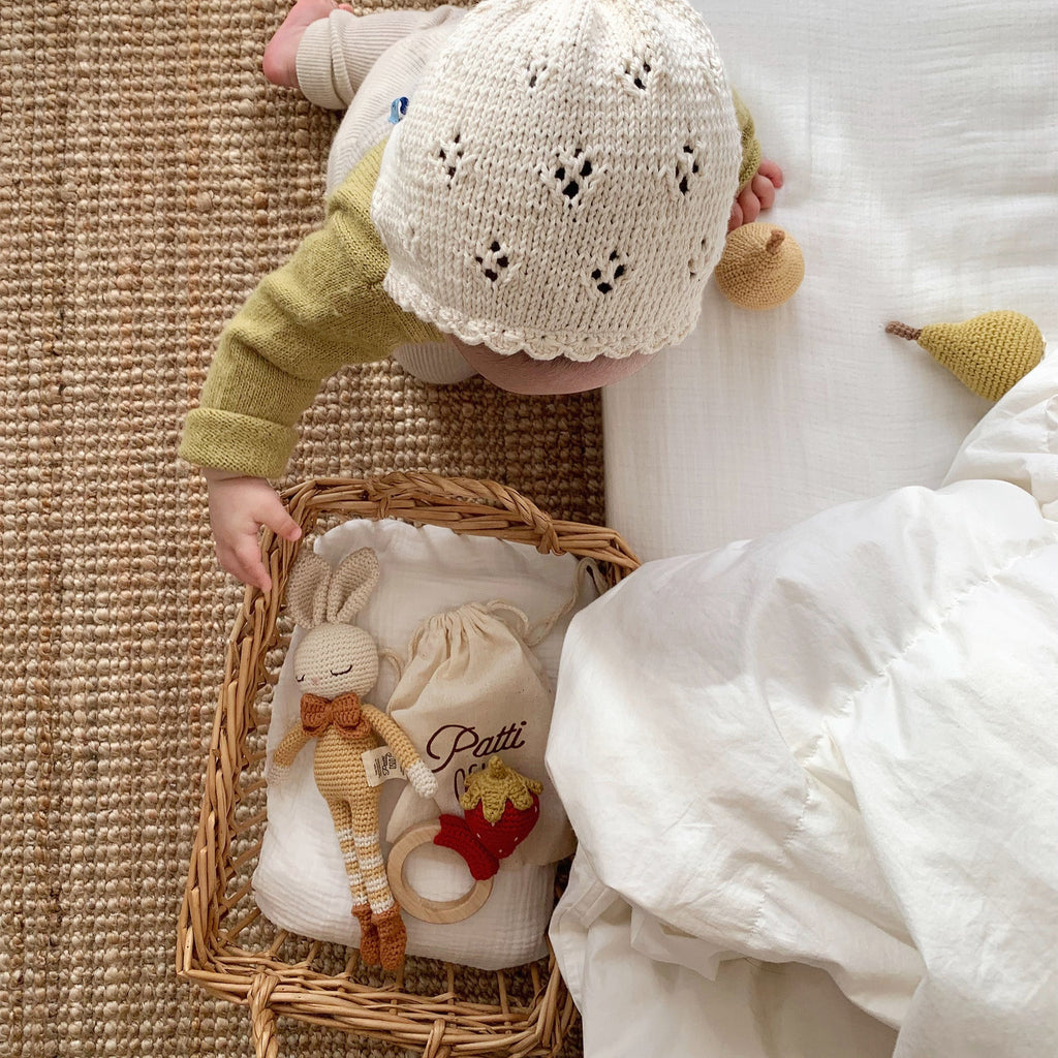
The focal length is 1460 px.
The drawstring cotton pouch @ x=479, y=714 and the crochet bunny toy @ x=349, y=735 sit about 3.3in from each other.
From the look of it, the yellow crochet pear @ x=981, y=349 is 34.6in from the camera.
From the lens, the green knit sleeve @ x=301, y=338 is about 33.9in away.
The 3D distance between the red crochet strawberry @ x=492, y=818 and the yellow crochet pear @ x=981, y=349 comes to 16.3in.
From the look of it, the red crochet strawberry @ x=492, y=818 is 35.5in from the camera.
From the lens, the drawstring cotton pouch @ x=479, y=714 is about 36.4in away.
Along the camera's viewing axis, the crochet bunny toy @ x=349, y=735 is 36.0in out.
Measured in 3D, the distance from the surface at x=732, y=389 to the surface at x=1055, y=288 is 8.3in.
